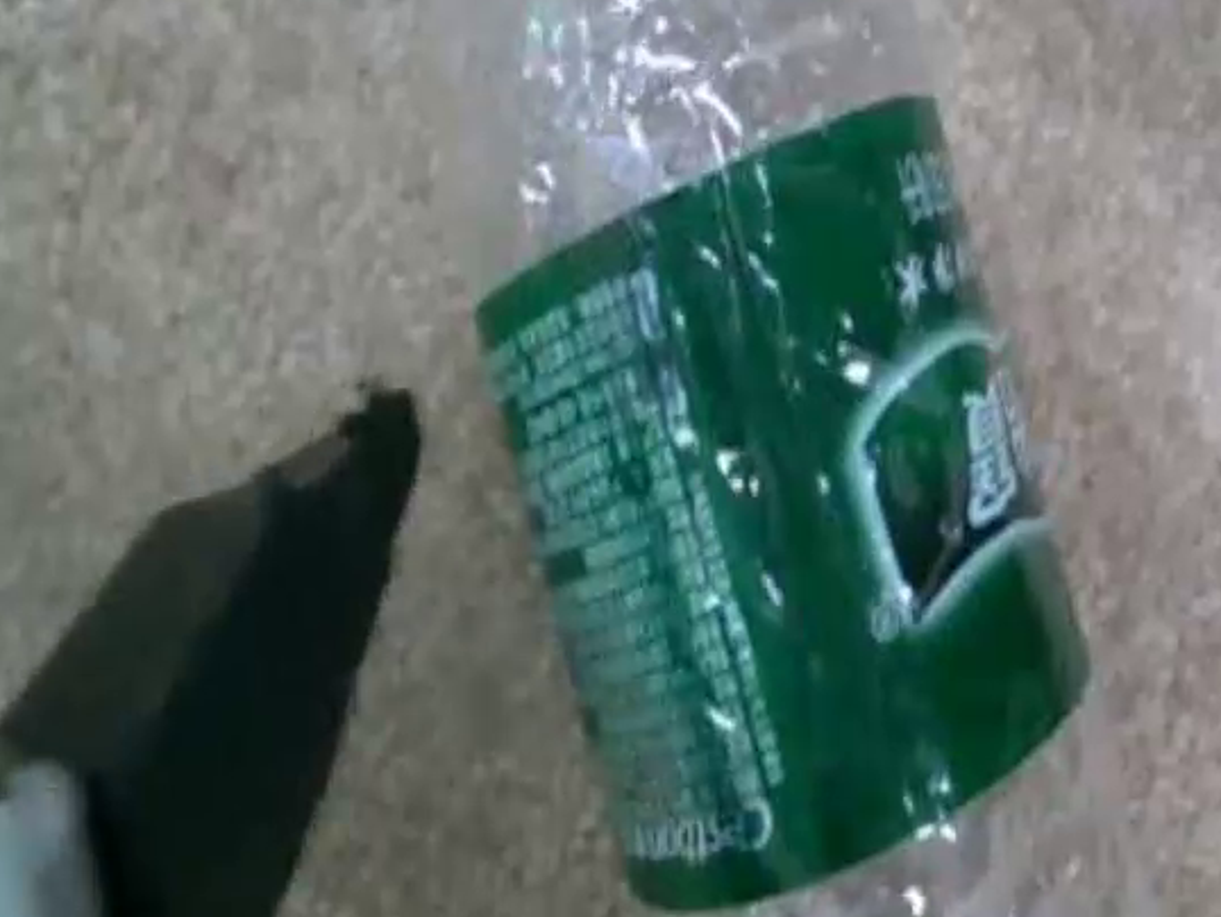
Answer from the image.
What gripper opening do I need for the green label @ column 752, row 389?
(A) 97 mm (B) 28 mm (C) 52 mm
(C) 52 mm
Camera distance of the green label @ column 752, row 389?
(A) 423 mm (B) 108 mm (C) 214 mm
(B) 108 mm
